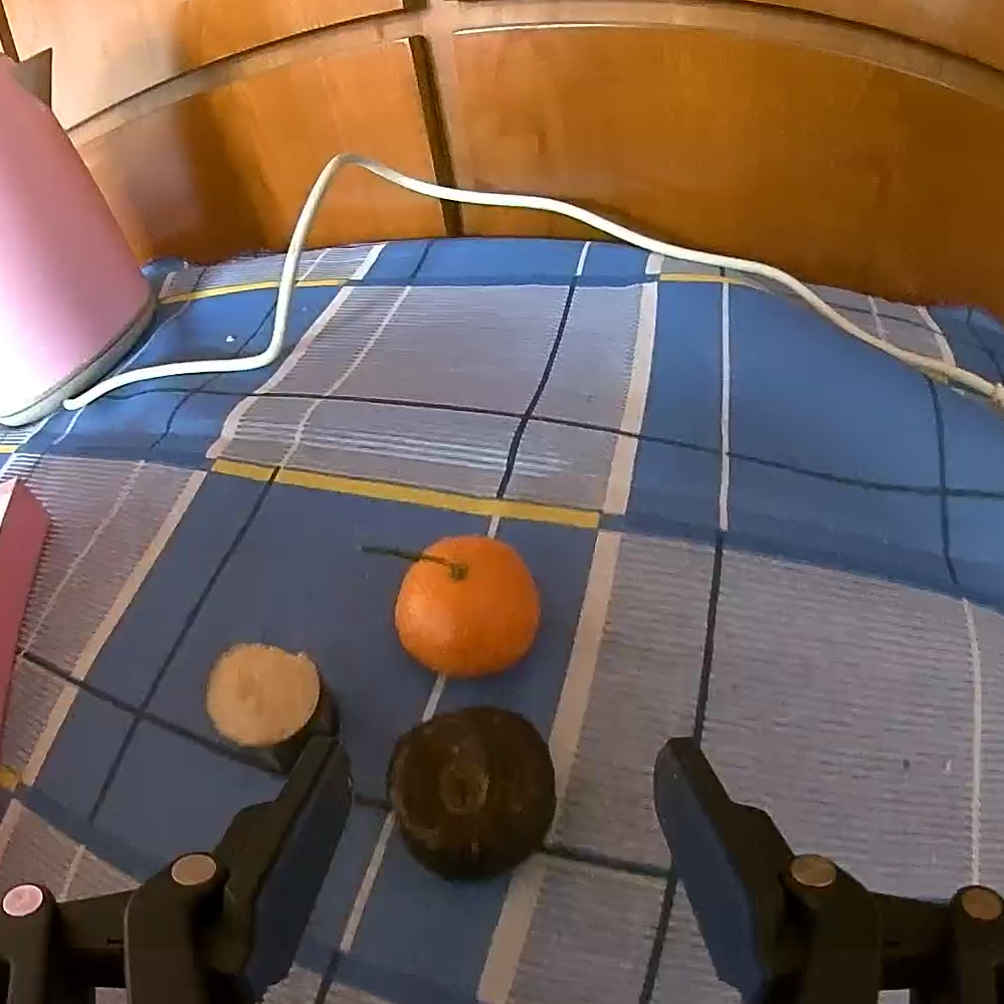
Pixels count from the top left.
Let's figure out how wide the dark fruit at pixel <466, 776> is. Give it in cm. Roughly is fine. 4 cm
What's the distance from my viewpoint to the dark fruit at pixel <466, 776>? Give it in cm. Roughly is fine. 14 cm
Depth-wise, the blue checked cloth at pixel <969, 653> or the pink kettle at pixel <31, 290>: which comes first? the blue checked cloth
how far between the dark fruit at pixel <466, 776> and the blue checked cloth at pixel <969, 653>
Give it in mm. 164 mm
